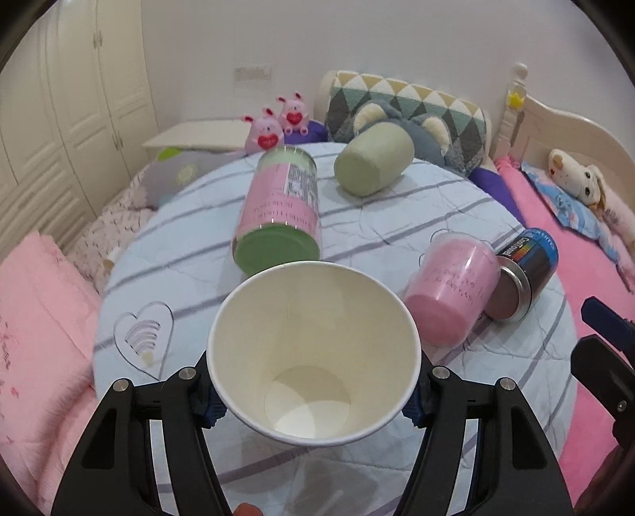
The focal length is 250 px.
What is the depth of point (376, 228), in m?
0.251
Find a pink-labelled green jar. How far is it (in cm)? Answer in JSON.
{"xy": [278, 214], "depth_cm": 16.2}
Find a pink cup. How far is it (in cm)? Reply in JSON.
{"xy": [448, 293], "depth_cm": 13.7}
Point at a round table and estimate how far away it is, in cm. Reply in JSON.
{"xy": [377, 226], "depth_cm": 25.3}
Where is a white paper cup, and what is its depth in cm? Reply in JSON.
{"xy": [313, 349], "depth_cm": 11.8}
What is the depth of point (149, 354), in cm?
14.8
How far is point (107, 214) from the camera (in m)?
0.937
